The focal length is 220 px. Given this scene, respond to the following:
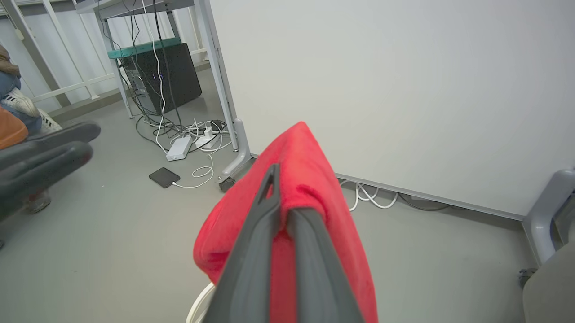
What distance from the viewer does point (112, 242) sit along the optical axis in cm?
75.8

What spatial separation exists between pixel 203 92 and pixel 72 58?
1086 mm

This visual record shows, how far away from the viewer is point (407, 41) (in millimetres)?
481

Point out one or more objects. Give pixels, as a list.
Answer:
- red cloth (310, 170)

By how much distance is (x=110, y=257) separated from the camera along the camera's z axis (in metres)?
0.706

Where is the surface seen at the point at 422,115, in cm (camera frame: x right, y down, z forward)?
(35.0, -11.1, 54.8)

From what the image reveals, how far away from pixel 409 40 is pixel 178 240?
872mm

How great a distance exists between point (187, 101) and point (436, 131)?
2084mm

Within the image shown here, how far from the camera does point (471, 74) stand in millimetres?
454

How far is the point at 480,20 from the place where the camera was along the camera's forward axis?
1.314ft

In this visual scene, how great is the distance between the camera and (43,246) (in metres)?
0.779

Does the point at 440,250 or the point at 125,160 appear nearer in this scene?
the point at 440,250

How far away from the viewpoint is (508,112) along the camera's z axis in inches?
17.88

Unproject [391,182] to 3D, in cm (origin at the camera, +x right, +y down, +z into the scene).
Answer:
(34.4, 7.5, 70.3)

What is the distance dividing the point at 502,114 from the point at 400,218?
15.27 inches

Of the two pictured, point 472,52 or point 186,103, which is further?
point 186,103

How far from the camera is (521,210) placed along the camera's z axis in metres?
0.546

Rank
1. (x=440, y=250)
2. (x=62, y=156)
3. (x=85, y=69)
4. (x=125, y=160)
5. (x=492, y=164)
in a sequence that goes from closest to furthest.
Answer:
(x=62, y=156) → (x=492, y=164) → (x=440, y=250) → (x=125, y=160) → (x=85, y=69)
